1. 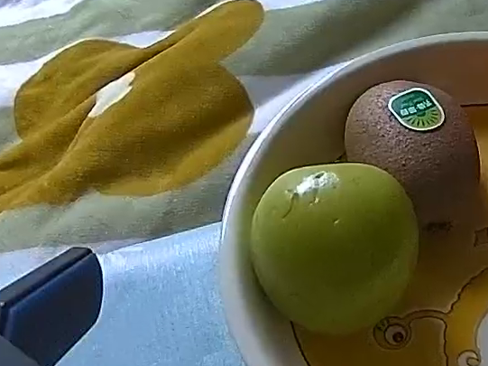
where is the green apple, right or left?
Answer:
right
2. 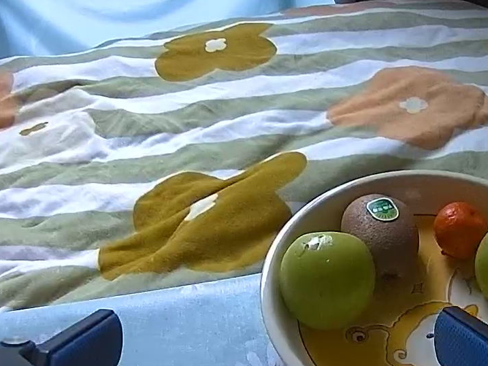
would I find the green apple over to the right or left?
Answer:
right
